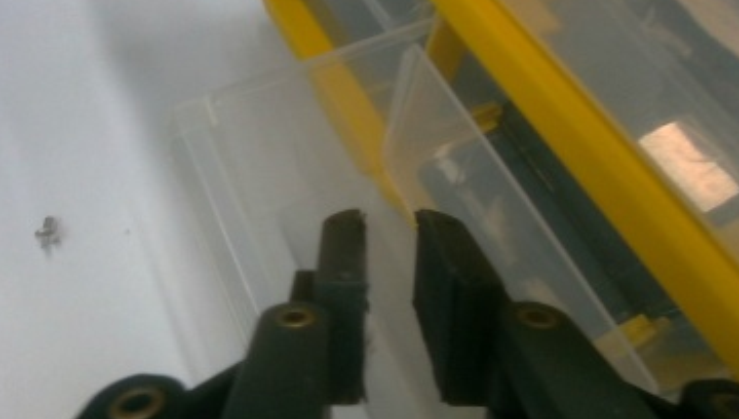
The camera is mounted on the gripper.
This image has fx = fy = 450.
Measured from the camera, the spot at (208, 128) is 11.4 cm away.
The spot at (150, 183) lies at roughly 21.6 cm from the camera.
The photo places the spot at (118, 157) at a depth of 22.0 cm.
